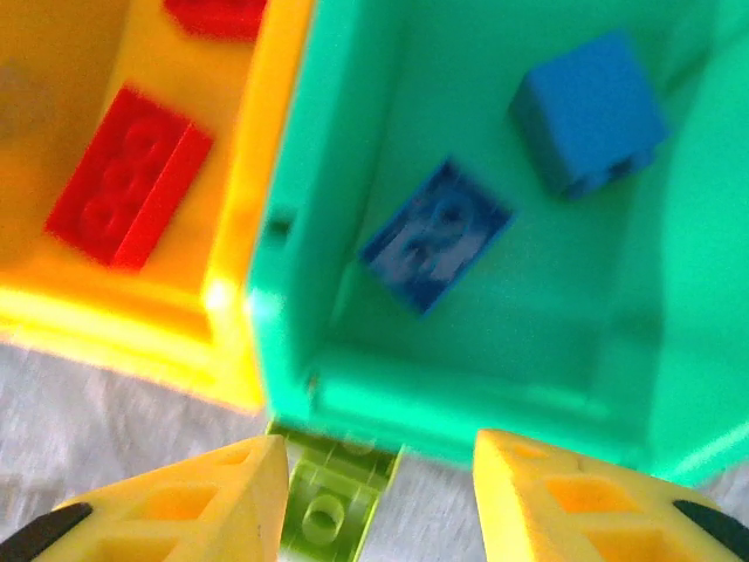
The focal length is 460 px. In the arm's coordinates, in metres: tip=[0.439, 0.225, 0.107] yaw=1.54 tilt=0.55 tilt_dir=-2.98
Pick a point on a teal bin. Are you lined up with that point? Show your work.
Teal bin: pixel (468, 398)
Going straight down, the gripper lands at: (397, 416)
Gap right in the picture ~ 0.022 m
Gap up in the picture ~ 0.005 m
Picture right, in the arm's axes = (cos(yaw), sin(yaw)) = (cos(1.54), sin(1.54)) = (0.031, 1.000)
Picture up, in the arm's axes = (-sin(yaw), cos(yaw)) = (-1.000, 0.031)
Move = gap right * picture right + gap up * picture up = 0.022 * (0.031, 1.000) + 0.005 * (-1.000, 0.031) = (-0.004, 0.022) m
Goal = tip + move = (0.439, 0.225) + (-0.004, 0.022) = (0.435, 0.247) m
Distance to move = sqrt((-0.004)**2 + 0.022**2) = 0.022 m
Lined up (within 0.02 m)? 0.022 >= 0.02, so no
